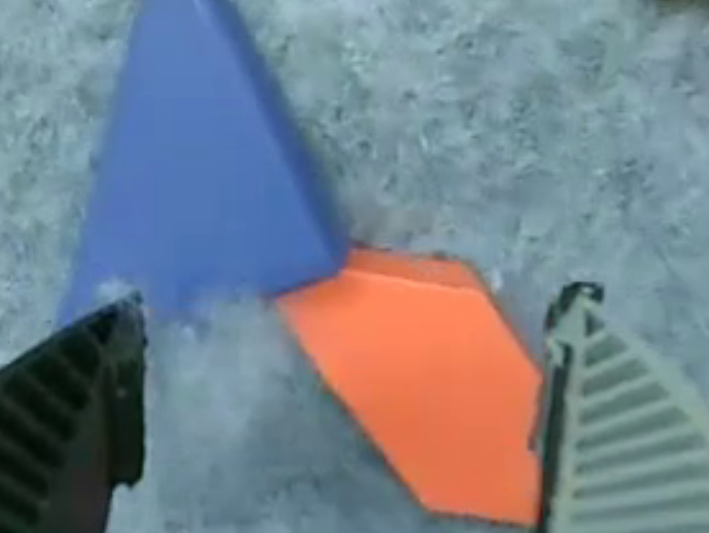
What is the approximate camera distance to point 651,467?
0.099 meters

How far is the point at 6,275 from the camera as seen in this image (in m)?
0.160

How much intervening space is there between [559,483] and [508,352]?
6.7 cm

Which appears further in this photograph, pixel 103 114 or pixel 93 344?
pixel 103 114

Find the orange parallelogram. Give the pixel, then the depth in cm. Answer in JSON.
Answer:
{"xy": [436, 367], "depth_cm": 16.4}

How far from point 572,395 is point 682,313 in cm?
7.6

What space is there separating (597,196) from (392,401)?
0.132 feet

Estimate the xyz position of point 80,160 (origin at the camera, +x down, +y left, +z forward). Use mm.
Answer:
(-14, 37, 152)

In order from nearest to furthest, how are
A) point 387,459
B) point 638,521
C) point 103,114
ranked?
point 638,521 → point 103,114 → point 387,459

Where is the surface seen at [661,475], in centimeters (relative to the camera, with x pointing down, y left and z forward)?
(1.6, -2.4, 9.8)

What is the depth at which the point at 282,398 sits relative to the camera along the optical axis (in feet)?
0.582

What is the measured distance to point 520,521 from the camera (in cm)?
17.6

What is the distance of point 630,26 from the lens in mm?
154

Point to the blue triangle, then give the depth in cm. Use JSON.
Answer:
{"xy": [190, 165], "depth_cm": 14.5}

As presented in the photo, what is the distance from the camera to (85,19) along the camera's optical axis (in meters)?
0.143

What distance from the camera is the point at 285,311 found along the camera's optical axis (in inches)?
6.27

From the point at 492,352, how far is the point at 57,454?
2.98 inches

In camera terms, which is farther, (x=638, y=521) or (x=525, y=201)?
(x=525, y=201)

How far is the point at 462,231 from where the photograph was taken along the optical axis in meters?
0.166
